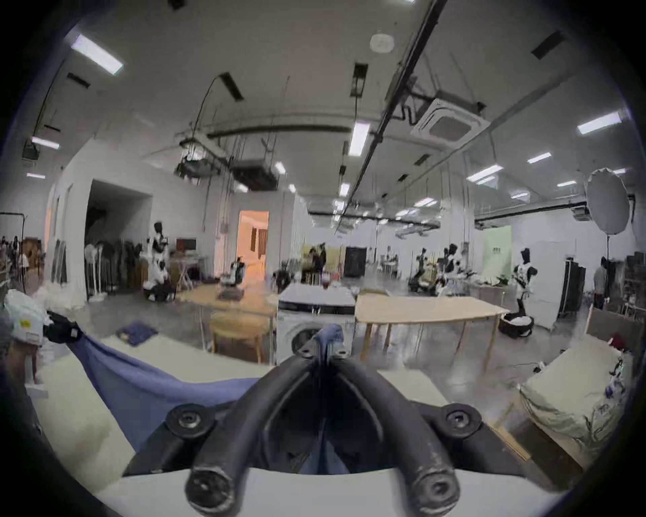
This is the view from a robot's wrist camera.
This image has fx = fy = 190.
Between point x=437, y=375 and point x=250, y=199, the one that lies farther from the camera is point x=250, y=199.
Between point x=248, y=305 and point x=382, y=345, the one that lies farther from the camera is point x=382, y=345.
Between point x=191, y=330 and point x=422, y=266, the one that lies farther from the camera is point x=422, y=266.
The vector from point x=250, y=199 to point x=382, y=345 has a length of 603 cm.
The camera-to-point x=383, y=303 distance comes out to 182 cm.
